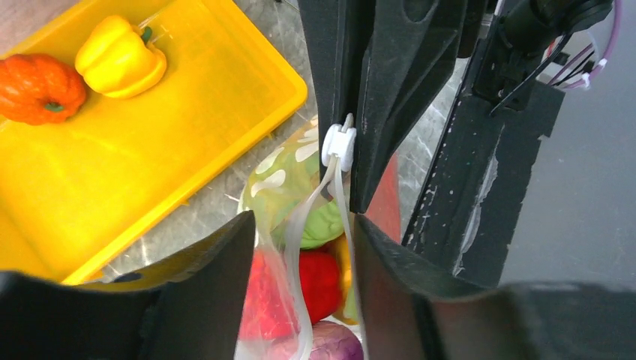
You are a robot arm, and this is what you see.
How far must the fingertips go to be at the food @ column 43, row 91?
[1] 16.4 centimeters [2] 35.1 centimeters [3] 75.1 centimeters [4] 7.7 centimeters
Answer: 2
